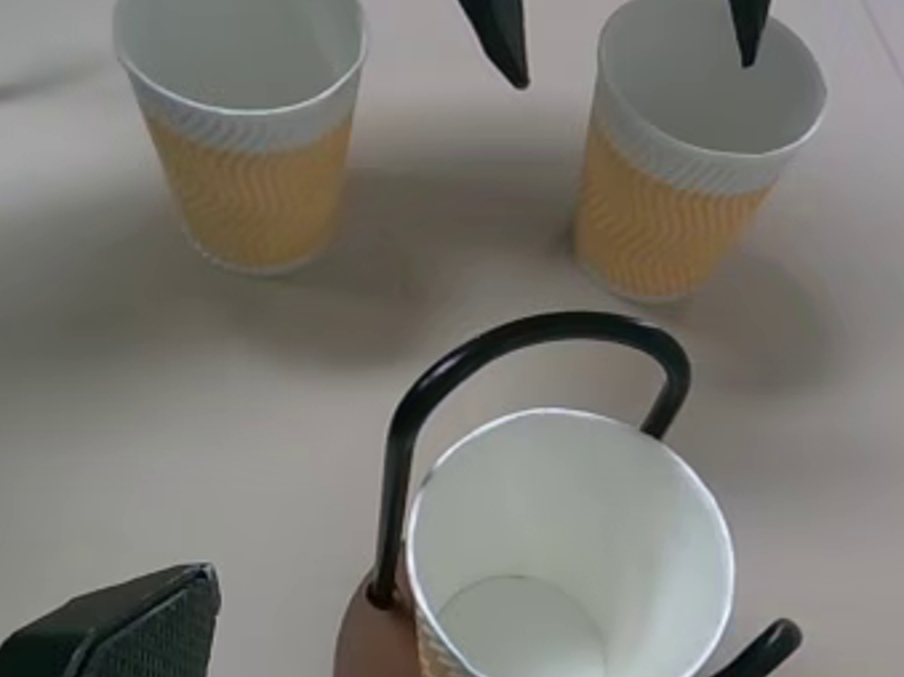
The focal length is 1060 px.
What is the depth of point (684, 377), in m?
0.240
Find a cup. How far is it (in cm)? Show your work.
Location: (241, 38)
Opposite edges: (156, 140), (363, 60)
Apparent size = √((363 − 156)² + (140 − 60)²) = 222 px
Real size ≈ 6.7 cm
Depth = focal length × real size ÷ apparent size = 1060 × 6.7 ÷ 222 = 32.0 cm
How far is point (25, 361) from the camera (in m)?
0.346
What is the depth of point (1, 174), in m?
0.375
